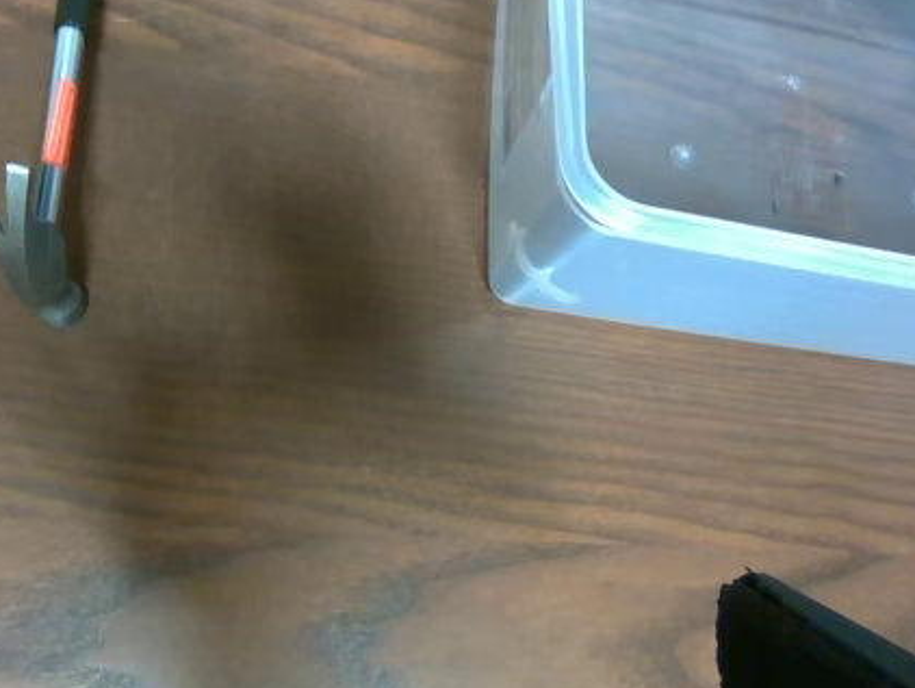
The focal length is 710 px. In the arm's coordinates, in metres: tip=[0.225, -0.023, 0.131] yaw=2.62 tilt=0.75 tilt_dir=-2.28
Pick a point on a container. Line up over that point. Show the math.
Container: pixel (779, 157)
Going straight down, the gripper lands at: (288, 582)
Offset right in the picture ≈ 0.209 m
Offset up in the picture ≈ 0.182 m
Picture right, in the arm's axes = (cos(yaw), sin(yaw)) = (cos(2.62), sin(2.62)) = (-0.867, 0.498)
Picture up, in the arm's axes = (-sin(yaw), cos(yaw)) = (-0.498, -0.867)
Move = offset right × picture right + offset up × picture up = 0.209 × (-0.867, 0.498) + 0.182 × (-0.498, -0.867) = (-0.272, -0.054) m
Target = tip + move = (0.225, -0.023) + (-0.272, -0.054) = (-0.047, -0.077) m
Distance to move = √((-0.272)² + (-0.054)²) = 0.277 m
Lined up before the move (within 0.02 m)? 0.277 ≥ 0.02, so no
